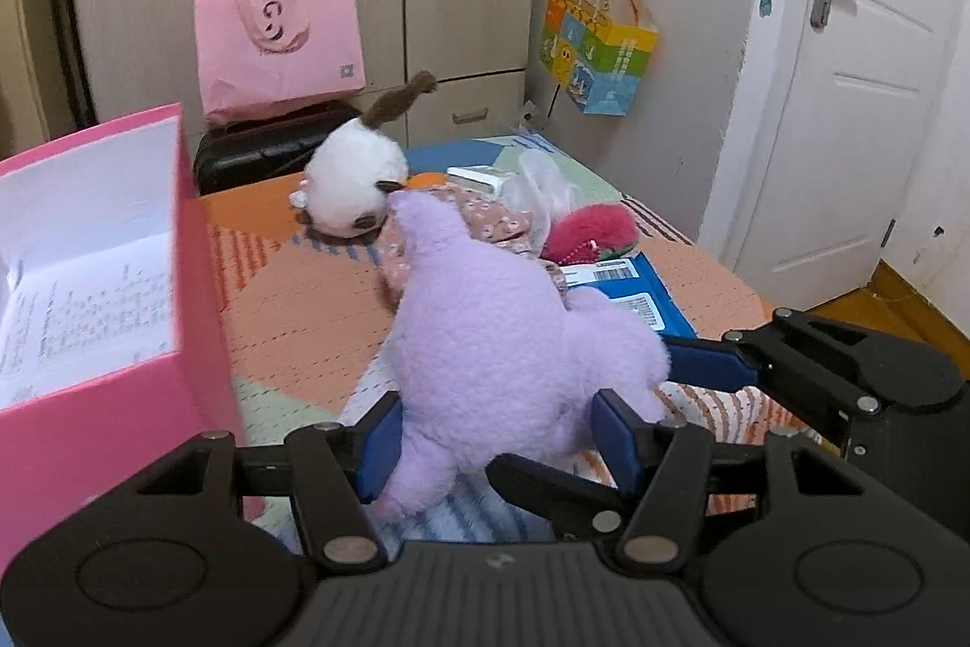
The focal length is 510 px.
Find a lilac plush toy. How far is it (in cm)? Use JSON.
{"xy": [497, 368], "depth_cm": 14.8}
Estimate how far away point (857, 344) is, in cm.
15.5
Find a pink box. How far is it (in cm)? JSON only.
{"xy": [86, 355], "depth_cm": 25.2}
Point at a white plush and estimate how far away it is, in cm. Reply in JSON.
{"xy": [345, 173], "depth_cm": 33.4}
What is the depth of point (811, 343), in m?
0.169
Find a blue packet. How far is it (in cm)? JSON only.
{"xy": [630, 281], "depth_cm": 31.2}
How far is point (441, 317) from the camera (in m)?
0.151
